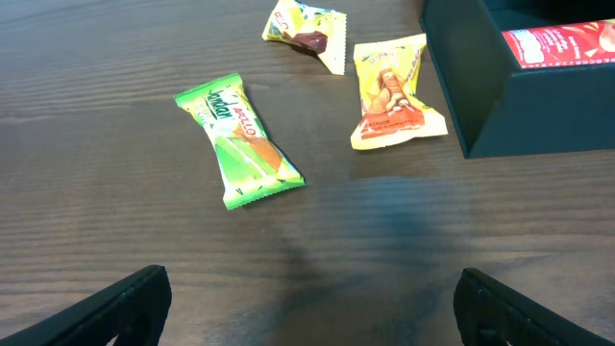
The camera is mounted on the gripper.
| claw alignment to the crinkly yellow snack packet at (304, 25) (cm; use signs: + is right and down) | -1, -7 |
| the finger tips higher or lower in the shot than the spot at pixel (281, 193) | lower |
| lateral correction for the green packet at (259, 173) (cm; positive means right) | -3 |
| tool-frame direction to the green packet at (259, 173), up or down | down |
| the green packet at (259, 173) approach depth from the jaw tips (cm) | 12 |
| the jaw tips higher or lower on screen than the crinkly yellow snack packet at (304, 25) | lower |
